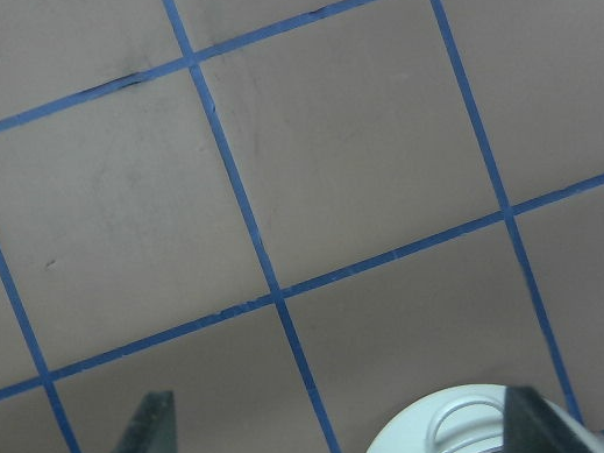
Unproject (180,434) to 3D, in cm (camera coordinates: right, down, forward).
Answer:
(-11.8, 20.4, 53.3)

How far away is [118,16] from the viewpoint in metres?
0.498

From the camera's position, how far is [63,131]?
50.5 cm

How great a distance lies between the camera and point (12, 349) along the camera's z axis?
0.521m

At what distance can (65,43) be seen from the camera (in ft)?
1.635

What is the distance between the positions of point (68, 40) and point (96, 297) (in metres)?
0.246

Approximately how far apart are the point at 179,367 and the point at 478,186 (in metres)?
0.339

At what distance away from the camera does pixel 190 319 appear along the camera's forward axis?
524mm

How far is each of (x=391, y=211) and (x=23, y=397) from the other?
40.0 centimetres

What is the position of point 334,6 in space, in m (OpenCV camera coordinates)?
(0.031, -0.209, 0.503)

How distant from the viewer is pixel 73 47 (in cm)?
49.9

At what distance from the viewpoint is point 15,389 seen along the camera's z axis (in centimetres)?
52.4

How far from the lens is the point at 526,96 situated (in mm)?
517

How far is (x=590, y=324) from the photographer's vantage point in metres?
0.537

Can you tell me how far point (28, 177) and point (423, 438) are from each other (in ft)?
1.389

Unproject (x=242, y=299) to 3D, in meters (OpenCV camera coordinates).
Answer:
(-0.058, 0.071, 0.524)

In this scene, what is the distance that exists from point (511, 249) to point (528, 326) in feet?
0.257

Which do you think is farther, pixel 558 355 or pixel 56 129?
pixel 558 355

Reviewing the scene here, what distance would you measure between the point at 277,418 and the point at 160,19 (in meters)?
0.401
